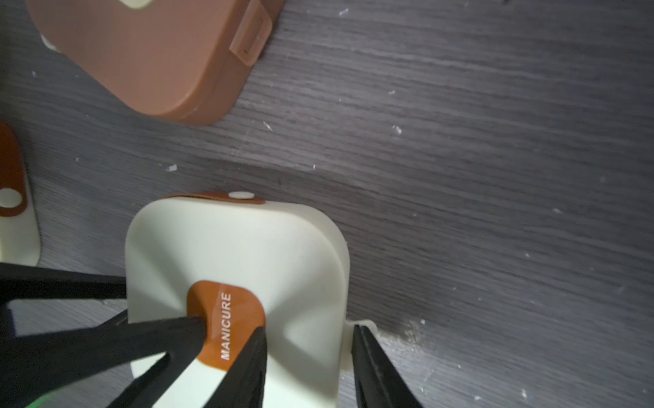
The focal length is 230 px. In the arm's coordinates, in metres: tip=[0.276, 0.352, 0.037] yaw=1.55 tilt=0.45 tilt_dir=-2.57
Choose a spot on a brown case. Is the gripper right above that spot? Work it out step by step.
Brown case: pixel (173, 54)
Going straight down, the gripper lands at: (320, 335)
Error right in the picture: about -0.059 m
Error up in the picture: about 0.106 m
Picture right, in the arm's axes = (cos(yaw), sin(yaw)) = (cos(1.55), sin(1.55)) = (0.021, 1.000)
Picture up, in the arm's axes = (-sin(yaw), cos(yaw)) = (-1.000, 0.021)
Move = error right * picture right + error up * picture up = -0.059 * (0.021, 1.000) + 0.106 * (-1.000, 0.021) = (-0.107, -0.057) m
Goal = tip + move = (0.276, 0.352) + (-0.107, -0.057) = (0.169, 0.295) m
Distance to move = sqrt((-0.107)^2 + (-0.057)^2) = 0.121 m
Lined up (within 0.02 m)? 0.121 >= 0.02, so no
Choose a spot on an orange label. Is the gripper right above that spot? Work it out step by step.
Orange label: pixel (230, 309)
Going straight down, the gripper lands at: (320, 335)
Error right in the picture: about -0.037 m
Error up in the picture: about 0.008 m
Picture right, in the arm's axes = (cos(yaw), sin(yaw)) = (cos(1.55), sin(1.55)) = (0.021, 1.000)
Picture up, in the arm's axes = (-sin(yaw), cos(yaw)) = (-1.000, 0.021)
Move = error right * picture right + error up * picture up = -0.037 * (0.021, 1.000) + 0.008 * (-1.000, 0.021) = (-0.009, -0.037) m
Goal = tip + move = (0.276, 0.352) + (-0.009, -0.037) = (0.267, 0.315) m
Distance to move = sqrt((-0.009)^2 + (-0.037)^2) = 0.038 m
Lined up (within 0.02 m)? 0.038 >= 0.02, so no
